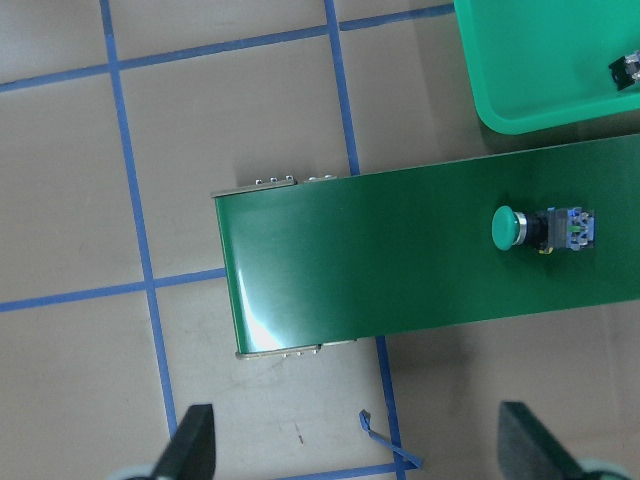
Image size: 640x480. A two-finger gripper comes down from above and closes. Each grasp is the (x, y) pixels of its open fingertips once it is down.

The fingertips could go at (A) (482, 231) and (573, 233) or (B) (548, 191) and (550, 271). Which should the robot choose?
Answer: B

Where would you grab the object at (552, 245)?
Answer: [[538, 264], [540, 197]]

